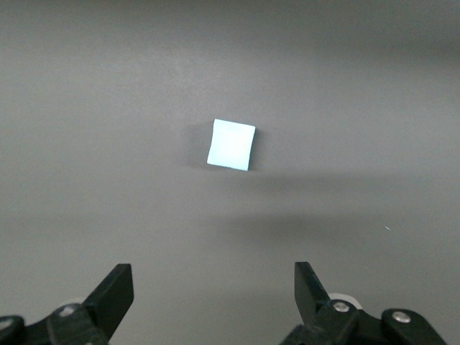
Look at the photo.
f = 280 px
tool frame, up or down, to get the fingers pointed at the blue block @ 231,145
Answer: up
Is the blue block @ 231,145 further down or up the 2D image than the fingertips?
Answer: up
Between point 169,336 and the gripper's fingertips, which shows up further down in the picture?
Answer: point 169,336
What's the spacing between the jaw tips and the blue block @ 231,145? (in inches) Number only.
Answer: 9.7
